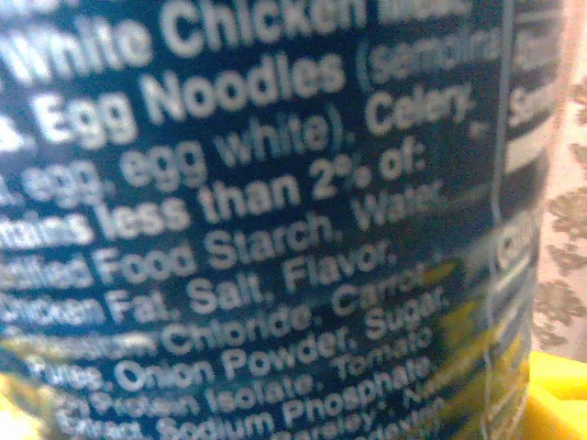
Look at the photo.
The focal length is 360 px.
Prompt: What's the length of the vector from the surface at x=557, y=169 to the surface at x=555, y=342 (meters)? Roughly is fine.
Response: 0.26 meters.

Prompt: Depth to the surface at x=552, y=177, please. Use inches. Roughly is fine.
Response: 17 inches.

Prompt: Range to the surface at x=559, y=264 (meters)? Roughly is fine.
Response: 0.46 meters.

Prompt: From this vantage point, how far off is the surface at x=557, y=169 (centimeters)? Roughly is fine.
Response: 42 centimeters.

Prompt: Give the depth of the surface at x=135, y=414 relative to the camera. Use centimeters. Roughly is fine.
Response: 5 centimeters.

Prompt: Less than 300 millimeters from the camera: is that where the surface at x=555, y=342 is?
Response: No.

